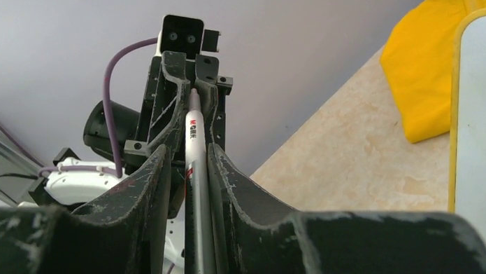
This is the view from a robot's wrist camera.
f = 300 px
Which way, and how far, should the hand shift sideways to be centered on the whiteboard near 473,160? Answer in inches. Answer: Estimate: 9.5 in right.
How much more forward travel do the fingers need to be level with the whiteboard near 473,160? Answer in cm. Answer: 5.2 cm or so.
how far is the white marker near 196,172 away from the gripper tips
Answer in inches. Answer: Around 0.8 in to the white marker near 196,172.
